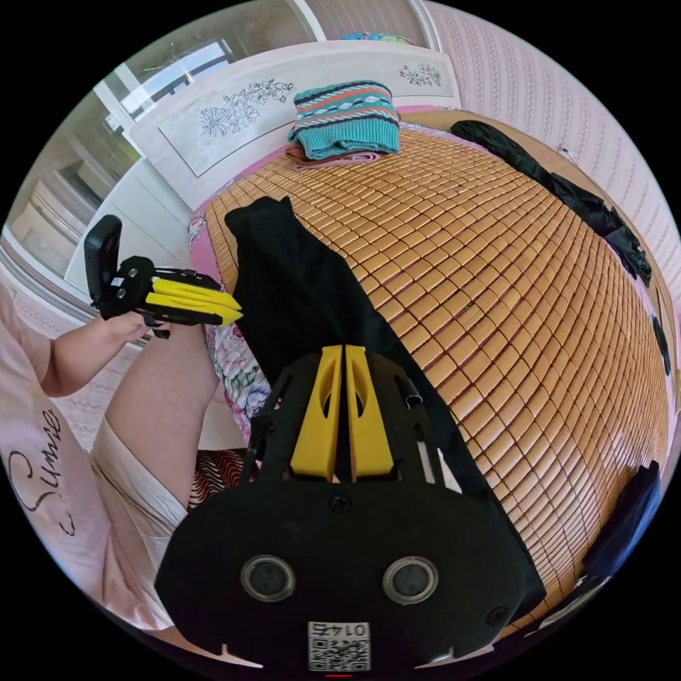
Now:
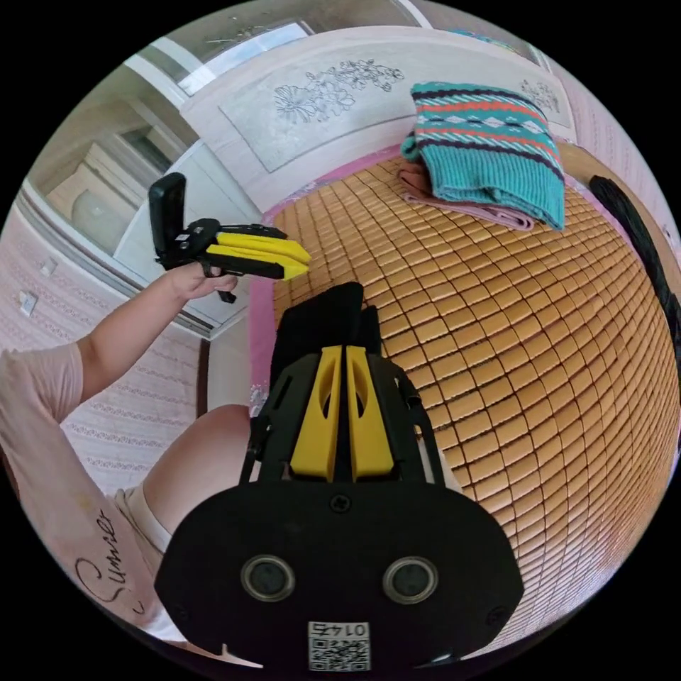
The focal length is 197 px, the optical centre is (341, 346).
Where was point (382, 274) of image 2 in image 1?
hidden
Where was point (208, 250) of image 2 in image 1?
moved
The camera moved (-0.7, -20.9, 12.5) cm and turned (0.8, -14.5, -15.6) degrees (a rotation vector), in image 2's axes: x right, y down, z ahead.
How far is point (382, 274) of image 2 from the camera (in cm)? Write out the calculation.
Match in image 1: hidden, so can't triangulate
Depth ≈ 24.9 cm
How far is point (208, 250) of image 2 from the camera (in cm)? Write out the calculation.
Match in image 1: it moved, so can't triangulate
Depth ≈ 16.4 cm
